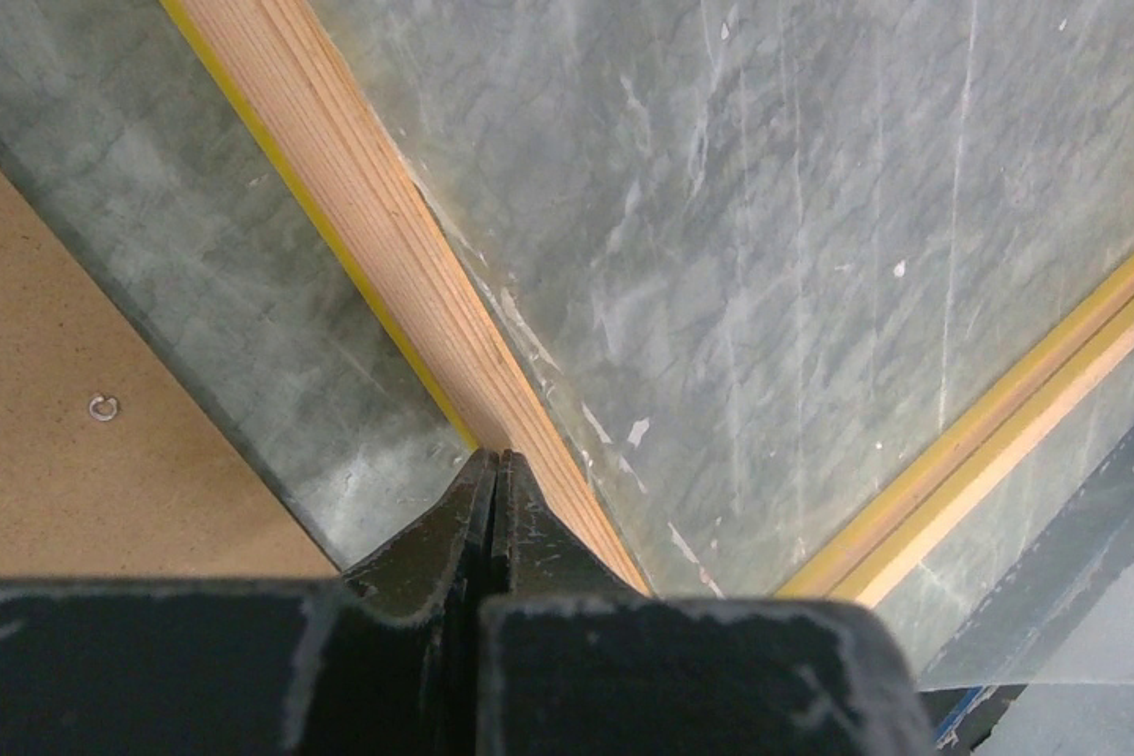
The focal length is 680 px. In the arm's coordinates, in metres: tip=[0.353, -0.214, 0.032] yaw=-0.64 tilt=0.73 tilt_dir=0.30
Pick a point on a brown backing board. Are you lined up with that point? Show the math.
Brown backing board: pixel (13, 487)
Going straight down, the gripper lands at: (472, 437)
Gap right in the image ≈ -0.089 m
Gap up in the image ≈ 0.006 m, ignoring height (the point only appears below the landing spot because of the viewpoint)
Image right, in the arm's axes = (cos(yaw), sin(yaw)) = (cos(-0.64), sin(-0.64)) = (0.802, -0.597)
Image up, in the arm's axes = (-sin(yaw), cos(yaw)) = (0.597, 0.802)
Move = gap right * image right + gap up * image up = -0.089 * (0.802, -0.597) + 0.006 * (0.597, 0.802) = (-0.068, 0.058) m
New position = tip + move = (0.353, -0.214) + (-0.068, 0.058) = (0.285, -0.156) m
Distance to move = sqrt((-0.068)^2 + 0.058^2) = 0.089 m
Lined up (within 0.02 m)? 0.089 >= 0.02, so no
